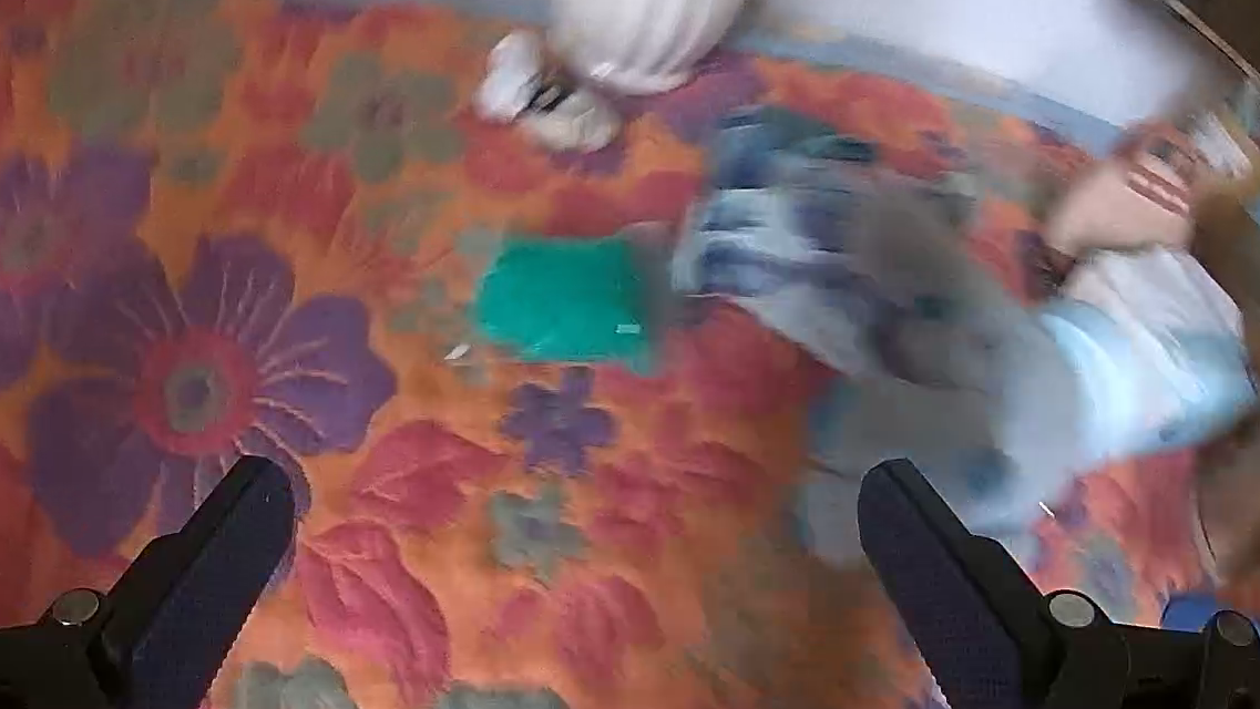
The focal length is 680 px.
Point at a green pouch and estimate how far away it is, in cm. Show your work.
Position in the image: (567, 304)
Edges: (563, 364), (575, 237)
Apparent span = sqrt((575 - 563)**2 + (364 - 237)**2) = 128 px
Physical span ~ 3.8 cm
Depth = focal length * physical span / apparent span = 680 * 3.8 / 128 = 20.2 cm
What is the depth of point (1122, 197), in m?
0.28
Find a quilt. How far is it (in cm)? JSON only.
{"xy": [357, 636], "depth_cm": 14.4}
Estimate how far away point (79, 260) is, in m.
0.19
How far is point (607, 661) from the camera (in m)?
0.15
